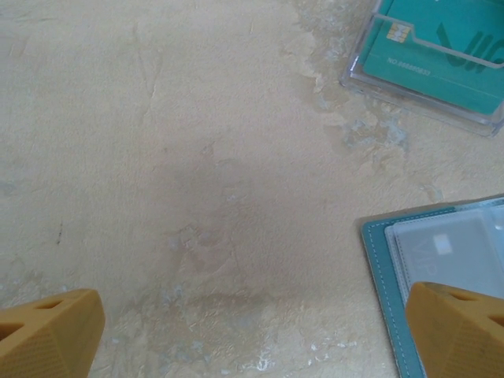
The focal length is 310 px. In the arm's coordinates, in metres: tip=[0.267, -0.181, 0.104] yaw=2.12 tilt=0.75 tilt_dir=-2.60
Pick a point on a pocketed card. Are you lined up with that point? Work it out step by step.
Pocketed card: pixel (453, 248)
Going straight down, the gripper lands at: (250, 290)
Offset right in the picture ≈ 0.116 m
Offset up in the picture ≈ 0.024 m
Picture right, in the arm's axes = (cos(yaw), sin(yaw)) = (cos(2.12), sin(2.12)) = (-0.522, 0.853)
Picture up, in the arm's axes = (-sin(yaw), cos(yaw)) = (-0.853, -0.522)
Move = offset right · picture right + offset up · picture up = 0.116 · (-0.522, 0.853) + 0.024 · (-0.853, -0.522) = (-0.081, 0.086) m
Goal = tip + move = (0.267, -0.181) + (-0.081, 0.086) = (0.186, -0.095) m
Length of the move = √((-0.081)² + 0.086²) = 0.118 m
Lined up (within 0.02 m)? 0.118 ≥ 0.02, so no
